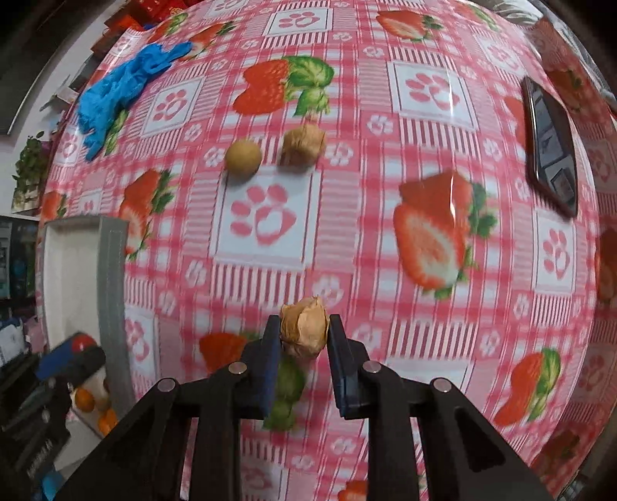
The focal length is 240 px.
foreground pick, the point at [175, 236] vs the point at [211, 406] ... the point at [211, 406]
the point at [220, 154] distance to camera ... 17.3 centimetres
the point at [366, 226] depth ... 15.1 centimetres
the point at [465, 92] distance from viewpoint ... 13.3 centimetres
